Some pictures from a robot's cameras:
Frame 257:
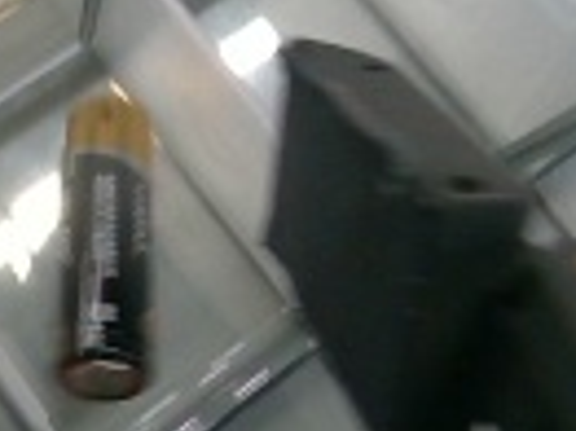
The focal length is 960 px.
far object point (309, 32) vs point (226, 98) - Point (309, 32)
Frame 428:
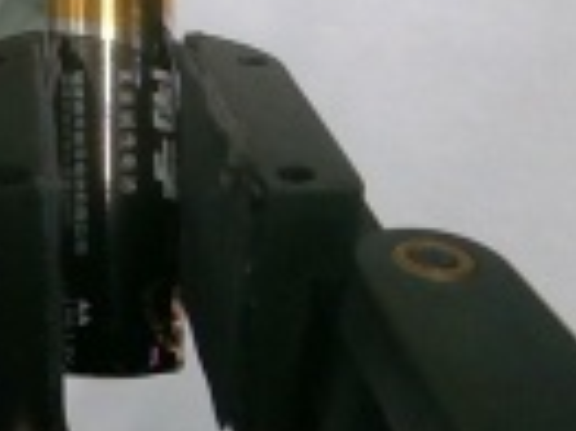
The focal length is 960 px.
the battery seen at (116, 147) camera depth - 105mm
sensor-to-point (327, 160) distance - 89mm
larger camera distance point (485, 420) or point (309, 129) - Point (309, 129)
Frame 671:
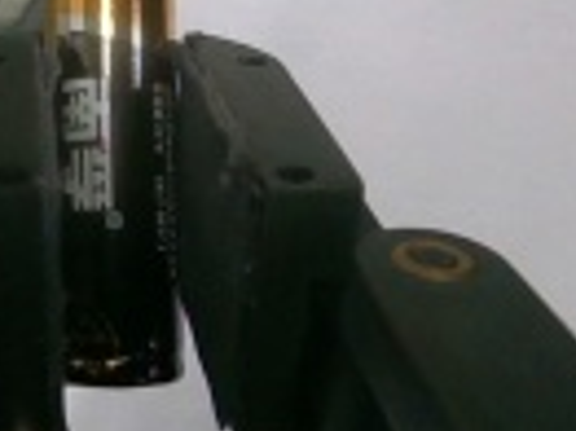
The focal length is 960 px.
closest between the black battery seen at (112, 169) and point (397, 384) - Point (397, 384)
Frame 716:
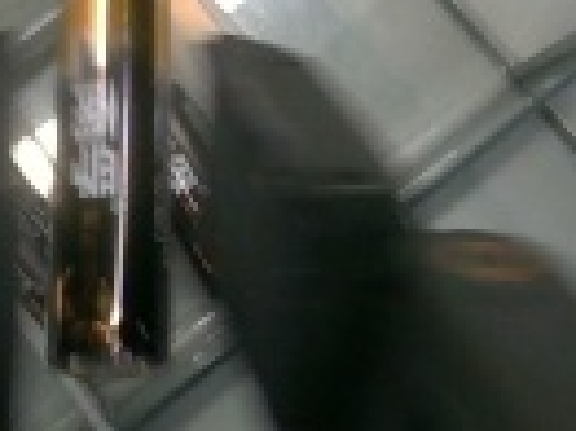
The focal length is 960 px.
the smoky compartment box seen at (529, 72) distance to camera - 180mm
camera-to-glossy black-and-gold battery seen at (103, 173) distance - 105mm
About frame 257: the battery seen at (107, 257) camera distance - 144mm
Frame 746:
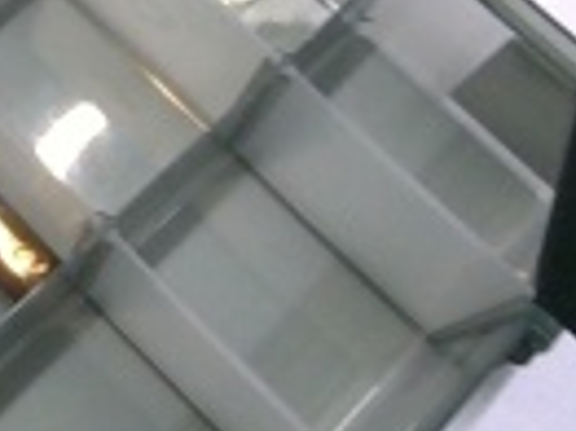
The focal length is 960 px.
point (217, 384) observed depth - 178mm
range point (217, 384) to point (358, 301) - 52mm
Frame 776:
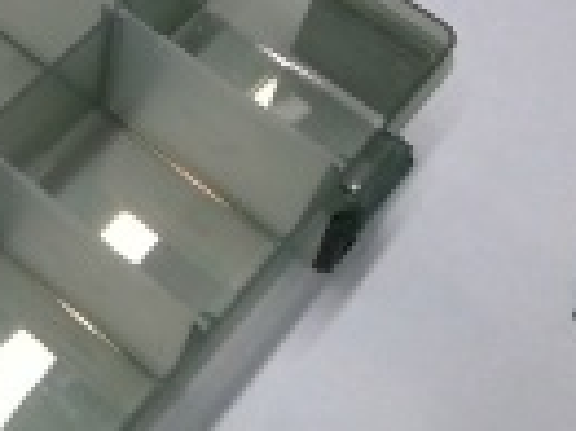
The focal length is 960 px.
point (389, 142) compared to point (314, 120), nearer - Point (389, 142)
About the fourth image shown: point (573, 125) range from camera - 182mm
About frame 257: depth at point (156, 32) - 141mm
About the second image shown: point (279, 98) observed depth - 100mm
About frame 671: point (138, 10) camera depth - 108mm
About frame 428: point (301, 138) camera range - 92mm
